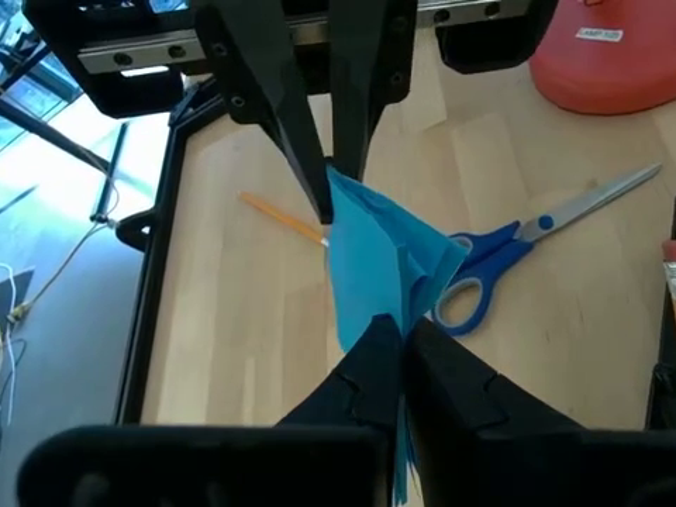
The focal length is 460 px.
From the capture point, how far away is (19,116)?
241.5cm

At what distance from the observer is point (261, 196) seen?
0.522 m

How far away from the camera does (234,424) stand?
41.3 centimetres

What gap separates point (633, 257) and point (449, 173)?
0.157 m

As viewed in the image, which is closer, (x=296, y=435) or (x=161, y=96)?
(x=296, y=435)

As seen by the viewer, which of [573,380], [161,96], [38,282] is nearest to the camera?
[161,96]

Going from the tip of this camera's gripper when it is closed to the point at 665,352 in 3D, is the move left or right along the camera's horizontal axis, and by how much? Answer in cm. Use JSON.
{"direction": "right", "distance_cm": 16.7}

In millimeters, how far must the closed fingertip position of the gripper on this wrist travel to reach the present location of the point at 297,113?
79

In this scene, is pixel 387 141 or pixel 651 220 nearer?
pixel 651 220

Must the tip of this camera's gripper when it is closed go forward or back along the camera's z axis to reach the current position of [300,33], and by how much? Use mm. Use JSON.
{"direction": "forward", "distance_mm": 64}

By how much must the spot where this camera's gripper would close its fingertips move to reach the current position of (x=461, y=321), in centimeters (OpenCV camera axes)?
(7.5, 2.9, 21.9)

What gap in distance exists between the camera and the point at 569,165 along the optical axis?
0.327 m

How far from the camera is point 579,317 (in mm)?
284

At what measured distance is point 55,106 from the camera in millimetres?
3589

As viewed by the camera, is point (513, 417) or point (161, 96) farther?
point (161, 96)

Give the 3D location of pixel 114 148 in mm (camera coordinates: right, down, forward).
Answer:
(-1385, -653, 2897)

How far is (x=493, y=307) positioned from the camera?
0.319 m

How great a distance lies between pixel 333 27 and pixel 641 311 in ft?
0.803

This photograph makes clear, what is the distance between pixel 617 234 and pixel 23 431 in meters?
2.657

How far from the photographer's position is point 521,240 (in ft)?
1.048

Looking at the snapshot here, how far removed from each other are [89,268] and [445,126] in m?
2.508

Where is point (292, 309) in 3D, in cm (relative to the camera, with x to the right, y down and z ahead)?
(-4.2, 5.2, 42.9)

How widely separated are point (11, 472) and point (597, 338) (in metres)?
2.624

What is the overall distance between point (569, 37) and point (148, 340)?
509 millimetres

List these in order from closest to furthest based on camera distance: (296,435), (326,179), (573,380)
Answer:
1. (296,435)
2. (326,179)
3. (573,380)

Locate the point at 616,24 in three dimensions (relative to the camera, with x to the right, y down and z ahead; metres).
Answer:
(0.204, -0.168, 0.323)

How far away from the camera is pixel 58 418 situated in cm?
206.6
